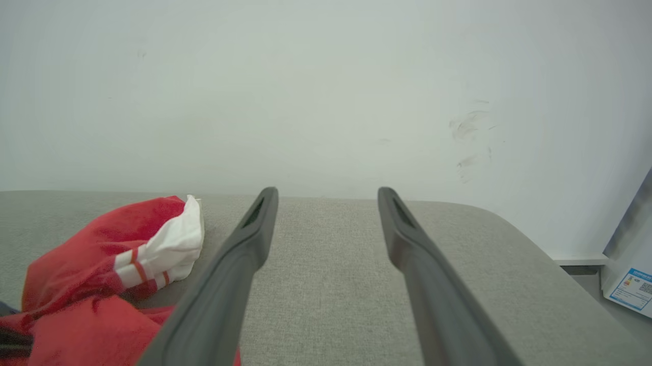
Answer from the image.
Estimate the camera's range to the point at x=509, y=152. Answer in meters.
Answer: 0.594 m
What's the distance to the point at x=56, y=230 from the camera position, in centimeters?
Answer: 33.3 cm
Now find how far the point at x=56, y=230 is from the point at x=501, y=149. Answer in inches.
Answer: 34.0 in
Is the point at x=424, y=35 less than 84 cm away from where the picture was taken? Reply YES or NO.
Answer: YES
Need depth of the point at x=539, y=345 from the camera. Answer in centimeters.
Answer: 21.5 cm
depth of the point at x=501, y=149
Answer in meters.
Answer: 0.592 m
